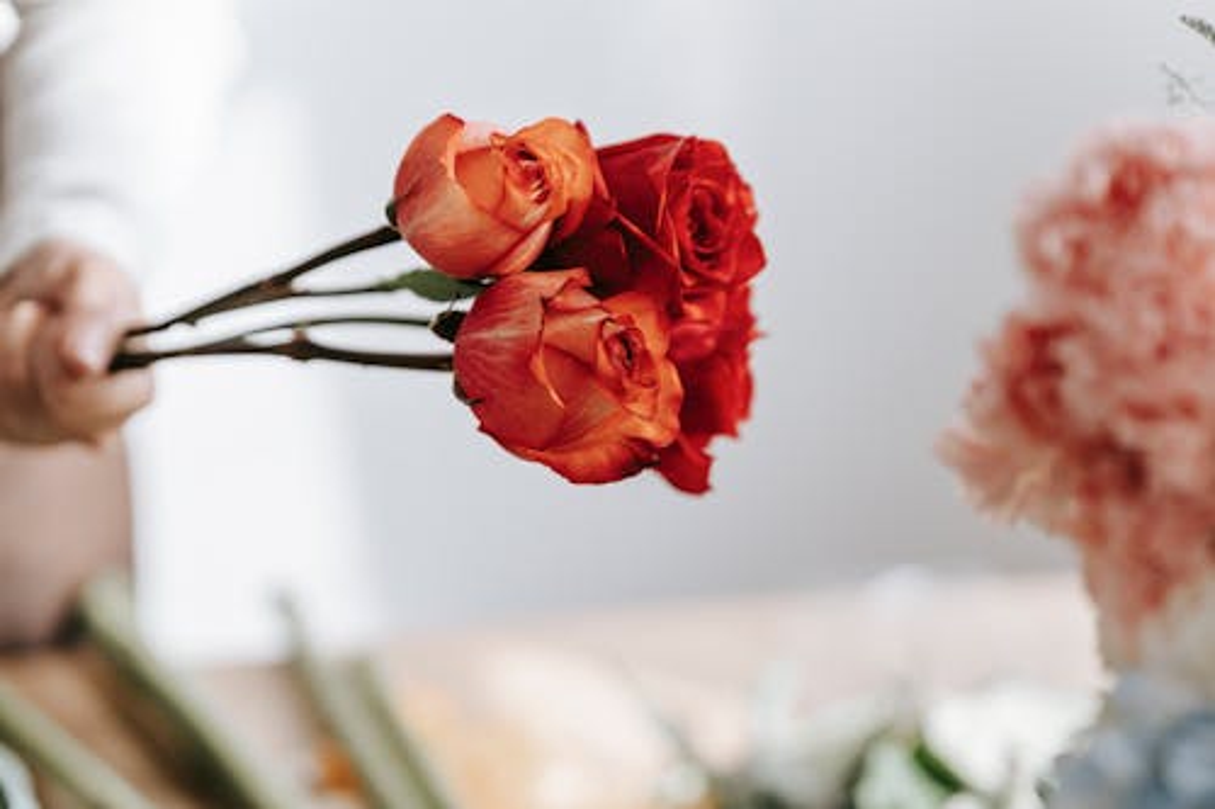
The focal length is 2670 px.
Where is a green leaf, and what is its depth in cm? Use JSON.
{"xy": [433, 285], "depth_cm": 88.5}
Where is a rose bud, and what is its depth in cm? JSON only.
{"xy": [569, 375], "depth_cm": 83.6}
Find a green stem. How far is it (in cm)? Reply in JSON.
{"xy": [297, 346], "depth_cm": 89.2}
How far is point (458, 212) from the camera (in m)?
0.850
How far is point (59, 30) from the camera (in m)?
1.059
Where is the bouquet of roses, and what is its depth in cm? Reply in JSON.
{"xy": [552, 295], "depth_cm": 83.8}
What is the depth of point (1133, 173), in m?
0.979
